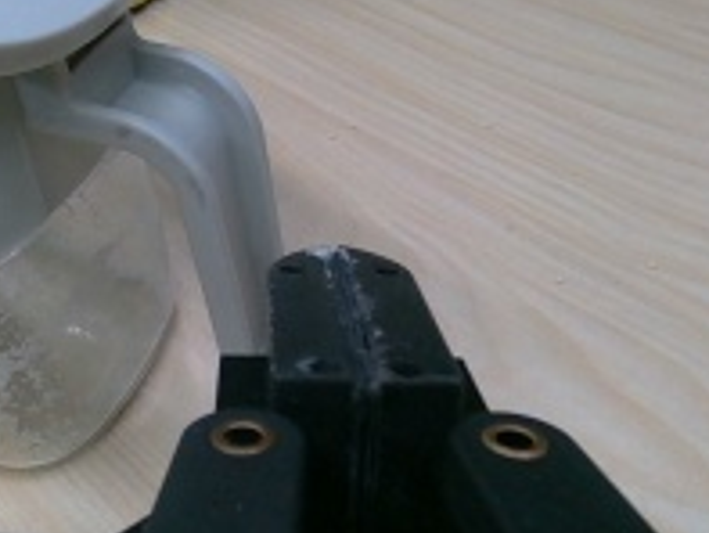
### Tell me if point column 678, row 163 is nearer to the camera than 60 centimeters.
[1] Yes
[2] No
1

### In this picture, how far from the camera is the handle near column 214, row 160?
[1] 12.9 centimeters
[2] 27.3 centimeters
[3] 57.9 centimeters
[4] 6.1 centimeters
1

### Depth check: is point column 242, row 250 in front of point column 498, row 451 from the camera's point of view?
[1] Yes
[2] No
2

### Tell me the distance from the viewpoint to point column 16, row 160.
[1] 12.1 centimeters
[2] 3.3 centimeters
[3] 6.3 centimeters
[4] 23.2 centimeters
1

### Who's closer to the camera, point column 635, row 477 or point column 437, row 520?
[1] point column 635, row 477
[2] point column 437, row 520
2

